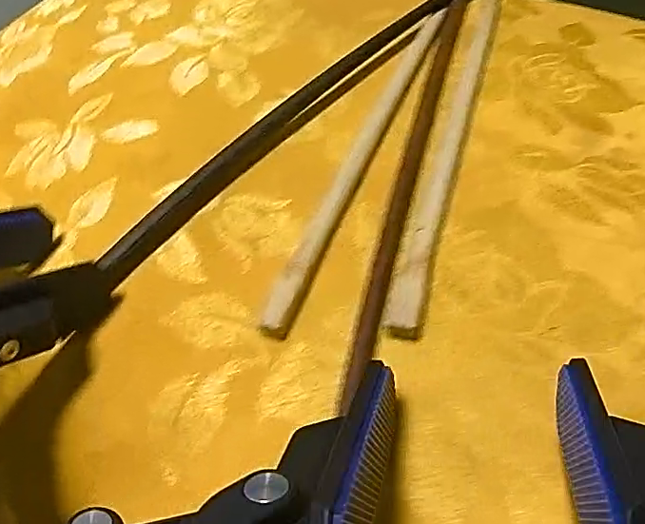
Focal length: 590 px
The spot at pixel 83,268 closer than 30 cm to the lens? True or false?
True
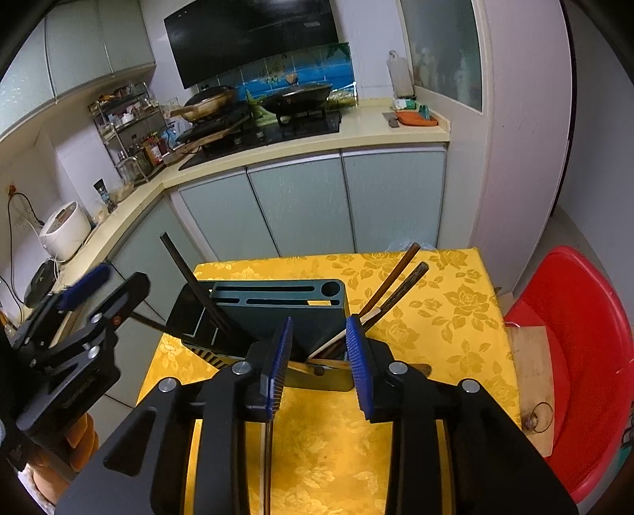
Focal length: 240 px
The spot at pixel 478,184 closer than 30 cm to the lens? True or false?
False
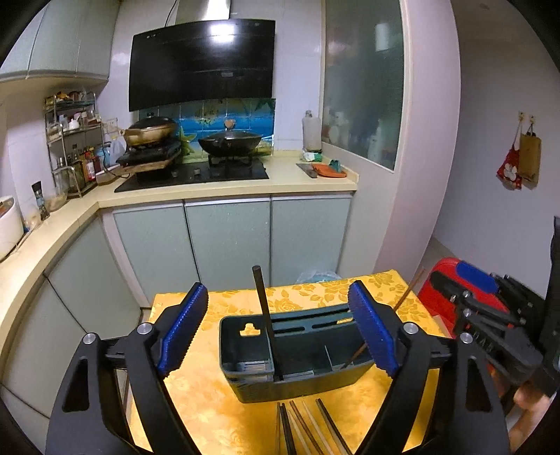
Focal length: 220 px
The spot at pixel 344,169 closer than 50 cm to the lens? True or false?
False
